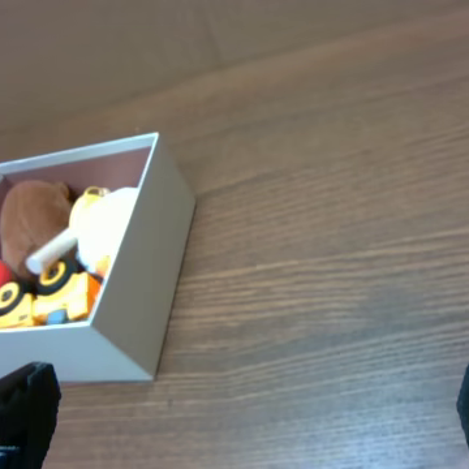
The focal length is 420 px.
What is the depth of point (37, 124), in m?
0.683
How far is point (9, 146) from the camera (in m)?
0.658
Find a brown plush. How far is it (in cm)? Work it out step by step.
Location: (35, 206)
Opposite edges: (0, 222), (58, 233)
Apparent span = sqrt((58 - 0)^2 + (233 - 222)^2) = 59 px
Physical span ≈ 5.3 cm
Distance from the camera = focal length * physical span / apparent span = 420 * 5.3 / 59 = 37.7 cm
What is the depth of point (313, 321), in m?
0.318
